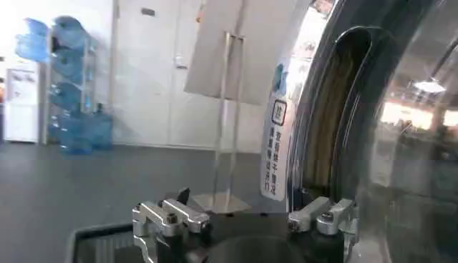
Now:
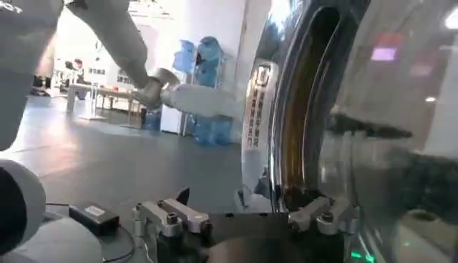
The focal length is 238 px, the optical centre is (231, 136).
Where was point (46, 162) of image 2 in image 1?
out of view
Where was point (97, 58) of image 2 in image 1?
out of view
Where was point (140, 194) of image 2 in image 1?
out of view
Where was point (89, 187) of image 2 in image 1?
out of view
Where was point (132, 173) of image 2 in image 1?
out of view
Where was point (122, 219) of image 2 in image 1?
out of view
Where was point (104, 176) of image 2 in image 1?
out of view
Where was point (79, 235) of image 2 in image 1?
out of view
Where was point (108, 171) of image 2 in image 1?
out of view
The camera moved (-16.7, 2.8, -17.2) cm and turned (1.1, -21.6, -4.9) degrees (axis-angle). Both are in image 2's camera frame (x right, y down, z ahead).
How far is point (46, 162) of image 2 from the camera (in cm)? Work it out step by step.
Match in image 1: out of view, so can't triangulate
Estimated depth ≈ 119.6 cm
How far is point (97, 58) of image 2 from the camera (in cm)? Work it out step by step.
Match in image 1: out of view, so can't triangulate
Estimated depth ≈ 207.2 cm
